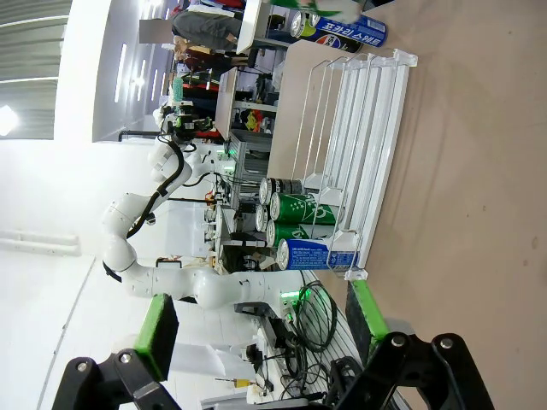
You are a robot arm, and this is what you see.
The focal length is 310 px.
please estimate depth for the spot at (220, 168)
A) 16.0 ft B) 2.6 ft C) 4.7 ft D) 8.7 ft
D
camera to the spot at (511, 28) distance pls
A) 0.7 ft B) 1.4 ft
A
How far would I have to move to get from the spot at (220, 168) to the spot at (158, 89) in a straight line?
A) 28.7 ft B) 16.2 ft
B
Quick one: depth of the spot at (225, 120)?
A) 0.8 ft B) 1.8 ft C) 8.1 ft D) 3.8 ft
C
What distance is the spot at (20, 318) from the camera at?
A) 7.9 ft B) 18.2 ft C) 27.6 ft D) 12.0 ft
A
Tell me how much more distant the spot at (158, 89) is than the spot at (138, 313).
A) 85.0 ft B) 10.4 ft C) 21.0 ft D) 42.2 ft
B
